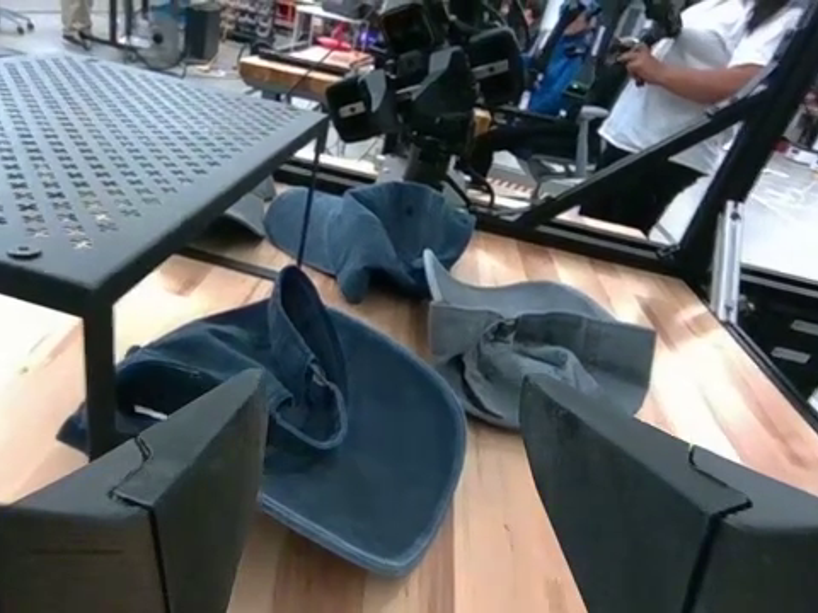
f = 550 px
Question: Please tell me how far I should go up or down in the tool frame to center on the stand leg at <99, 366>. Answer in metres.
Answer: Down 0.028 meters.

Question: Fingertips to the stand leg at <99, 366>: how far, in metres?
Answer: Roughly 0.126 meters.

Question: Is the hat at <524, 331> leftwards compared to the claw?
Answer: Nope.

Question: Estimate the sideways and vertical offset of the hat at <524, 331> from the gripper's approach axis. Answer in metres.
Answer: Right 0.142 meters, down 0.125 meters.

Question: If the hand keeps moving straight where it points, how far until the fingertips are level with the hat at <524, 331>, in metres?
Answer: Roughly 0.350 meters.

